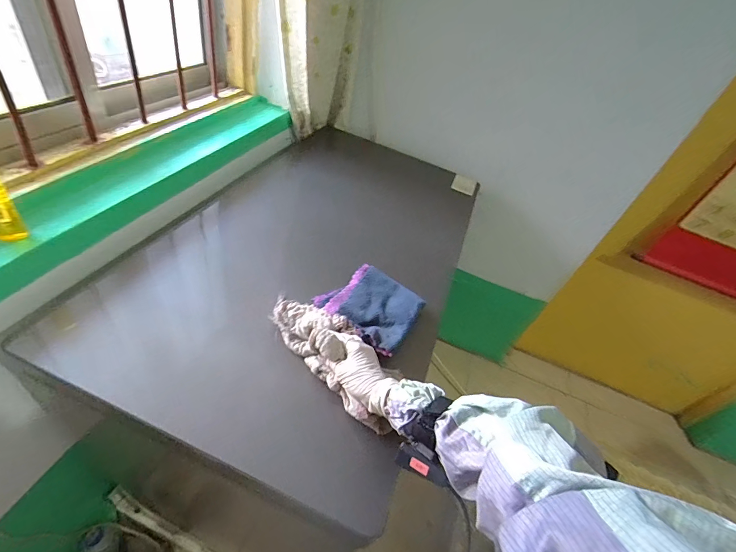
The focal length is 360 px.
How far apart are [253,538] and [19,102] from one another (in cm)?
118.2

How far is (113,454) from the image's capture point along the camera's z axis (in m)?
0.970

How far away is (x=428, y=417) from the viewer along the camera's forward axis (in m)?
0.448

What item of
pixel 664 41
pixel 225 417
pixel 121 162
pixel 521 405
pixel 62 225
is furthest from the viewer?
pixel 225 417

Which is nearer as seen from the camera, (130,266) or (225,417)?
(130,266)

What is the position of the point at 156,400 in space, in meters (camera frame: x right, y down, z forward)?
(-0.641, 0.376, 1.097)

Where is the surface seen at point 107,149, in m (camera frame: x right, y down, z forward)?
(-0.525, -0.256, 0.730)

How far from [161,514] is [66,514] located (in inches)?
8.72

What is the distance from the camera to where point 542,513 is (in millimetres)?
286

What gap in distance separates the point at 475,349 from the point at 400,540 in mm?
914

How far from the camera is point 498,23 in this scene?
96.6 centimetres

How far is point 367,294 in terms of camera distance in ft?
2.265

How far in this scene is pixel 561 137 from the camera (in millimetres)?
1121

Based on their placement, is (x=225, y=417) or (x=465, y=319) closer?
(x=225, y=417)

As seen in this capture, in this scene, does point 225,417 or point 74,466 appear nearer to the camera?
point 74,466

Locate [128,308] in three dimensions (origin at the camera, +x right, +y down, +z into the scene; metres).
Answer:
(-0.663, 0.089, 1.000)

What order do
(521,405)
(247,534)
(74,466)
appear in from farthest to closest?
(247,534), (74,466), (521,405)

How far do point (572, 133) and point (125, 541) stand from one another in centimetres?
169.0

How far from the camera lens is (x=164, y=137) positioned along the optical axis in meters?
0.862

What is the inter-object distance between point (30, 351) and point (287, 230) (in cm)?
79.5

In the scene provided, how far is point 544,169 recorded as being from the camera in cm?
137.0

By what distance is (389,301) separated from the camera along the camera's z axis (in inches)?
27.78

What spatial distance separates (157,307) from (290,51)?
2.652ft
